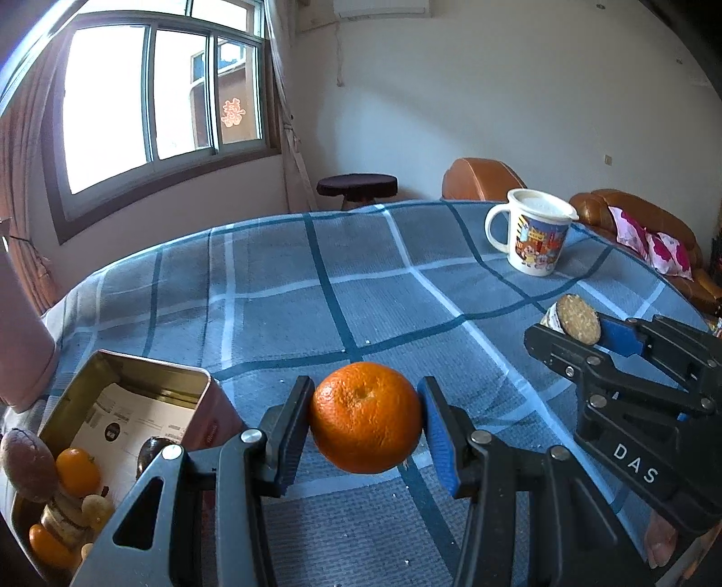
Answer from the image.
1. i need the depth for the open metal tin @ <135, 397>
16.7cm.
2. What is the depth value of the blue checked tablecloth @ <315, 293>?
28.5cm.
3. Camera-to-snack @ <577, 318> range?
11.4cm.
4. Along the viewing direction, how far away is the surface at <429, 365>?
20.2cm.
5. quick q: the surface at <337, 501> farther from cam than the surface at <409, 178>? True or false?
False.
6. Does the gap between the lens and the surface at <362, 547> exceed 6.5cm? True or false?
True.
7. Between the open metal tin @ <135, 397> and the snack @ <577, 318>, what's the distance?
32.2cm.
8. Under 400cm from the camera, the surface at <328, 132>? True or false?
True.
